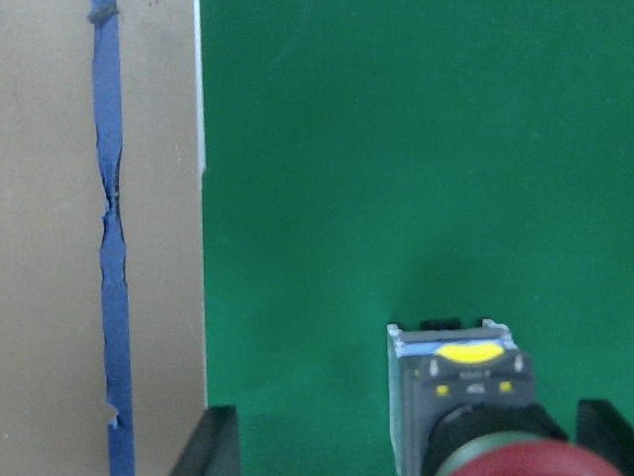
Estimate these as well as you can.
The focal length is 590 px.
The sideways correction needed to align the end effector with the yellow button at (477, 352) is 0.6 inches right.
